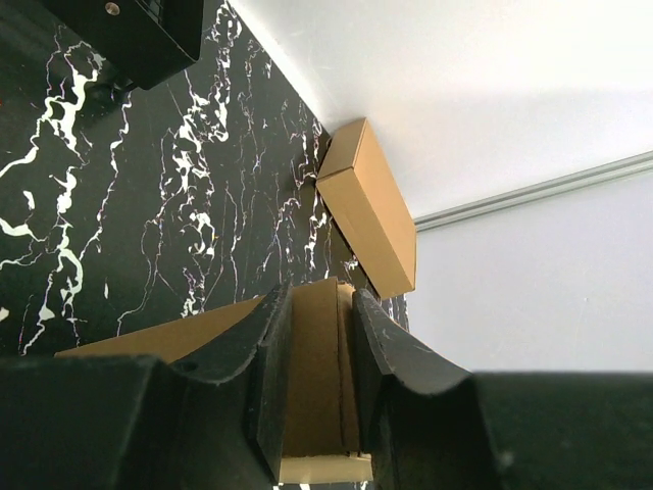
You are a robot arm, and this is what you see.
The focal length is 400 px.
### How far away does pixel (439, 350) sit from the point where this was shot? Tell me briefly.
About 83.0 centimeters.

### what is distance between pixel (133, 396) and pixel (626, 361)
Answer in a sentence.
That's roughly 84.6 centimeters.

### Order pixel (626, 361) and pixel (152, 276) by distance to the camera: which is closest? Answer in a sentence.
Pixel (152, 276) is in front.

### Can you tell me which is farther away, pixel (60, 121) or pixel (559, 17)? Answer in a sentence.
That would be pixel (559, 17).

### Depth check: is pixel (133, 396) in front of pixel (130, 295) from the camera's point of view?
yes

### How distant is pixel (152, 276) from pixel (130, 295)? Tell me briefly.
Just about 2.5 centimeters.

